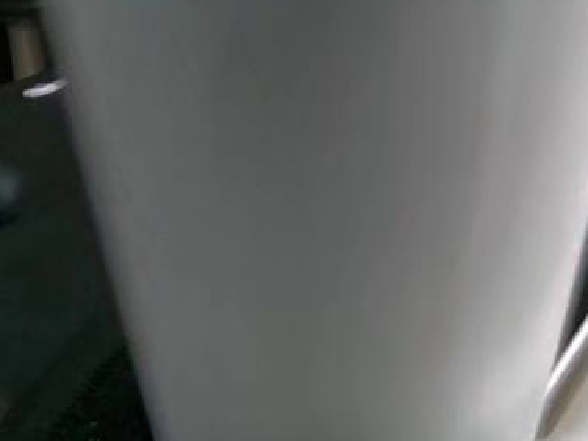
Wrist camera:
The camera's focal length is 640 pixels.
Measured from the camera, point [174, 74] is 2.1in away.
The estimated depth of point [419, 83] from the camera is 2.0in.
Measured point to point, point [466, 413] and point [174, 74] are 1.7in apart.
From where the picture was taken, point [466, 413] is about 2.5in away.
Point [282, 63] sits 1.9in from the camera.
